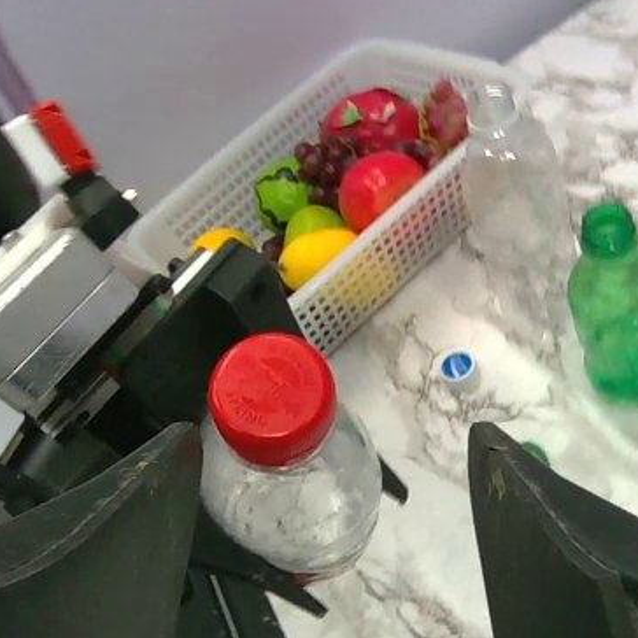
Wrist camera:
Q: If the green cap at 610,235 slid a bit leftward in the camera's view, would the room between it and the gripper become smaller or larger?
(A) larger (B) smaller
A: B
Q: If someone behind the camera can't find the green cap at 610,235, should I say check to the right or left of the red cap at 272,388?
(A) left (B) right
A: B
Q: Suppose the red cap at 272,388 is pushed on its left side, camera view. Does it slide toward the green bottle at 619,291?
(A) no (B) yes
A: B
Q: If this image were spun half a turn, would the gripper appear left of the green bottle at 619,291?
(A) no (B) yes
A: A
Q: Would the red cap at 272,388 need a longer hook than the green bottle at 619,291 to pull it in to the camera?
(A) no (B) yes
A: A
